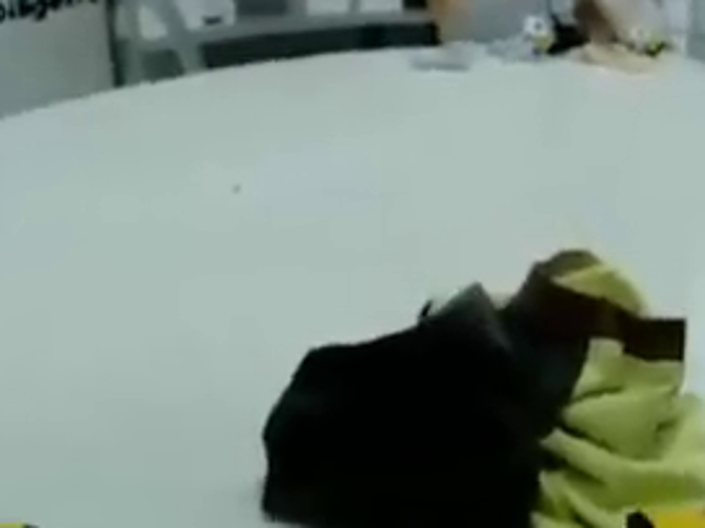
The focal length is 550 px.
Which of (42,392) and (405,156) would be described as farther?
(405,156)

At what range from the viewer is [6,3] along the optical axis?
75.20 inches

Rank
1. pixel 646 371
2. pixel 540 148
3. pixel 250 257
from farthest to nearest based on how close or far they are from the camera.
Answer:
1. pixel 540 148
2. pixel 250 257
3. pixel 646 371

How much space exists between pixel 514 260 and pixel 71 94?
2472 mm

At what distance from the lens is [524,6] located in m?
1.371

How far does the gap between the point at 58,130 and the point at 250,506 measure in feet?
2.372

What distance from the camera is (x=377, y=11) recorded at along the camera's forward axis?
2385 mm

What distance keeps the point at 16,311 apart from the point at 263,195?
0.249 metres

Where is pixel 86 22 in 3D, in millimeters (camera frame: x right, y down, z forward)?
(-1219, -1134, 2166)

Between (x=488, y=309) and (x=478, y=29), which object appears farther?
(x=478, y=29)

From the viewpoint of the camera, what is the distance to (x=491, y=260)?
413mm

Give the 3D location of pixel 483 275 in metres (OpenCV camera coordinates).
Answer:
(0.096, 0.008, 0.396)

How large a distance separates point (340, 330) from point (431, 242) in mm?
133

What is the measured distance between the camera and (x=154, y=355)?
0.316 metres

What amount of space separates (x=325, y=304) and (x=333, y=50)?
2.681m

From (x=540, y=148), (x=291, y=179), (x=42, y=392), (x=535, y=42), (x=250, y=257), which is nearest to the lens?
(x=42, y=392)

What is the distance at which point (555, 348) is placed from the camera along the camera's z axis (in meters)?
0.228

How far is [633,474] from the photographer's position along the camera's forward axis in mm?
190

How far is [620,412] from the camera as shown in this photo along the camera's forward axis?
0.201 m

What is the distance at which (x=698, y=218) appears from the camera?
48.8 cm

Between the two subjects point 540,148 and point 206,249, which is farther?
point 540,148

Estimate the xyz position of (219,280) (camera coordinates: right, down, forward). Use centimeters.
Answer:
(-9.5, 1.2, 38.6)

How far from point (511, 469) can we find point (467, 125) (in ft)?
1.918
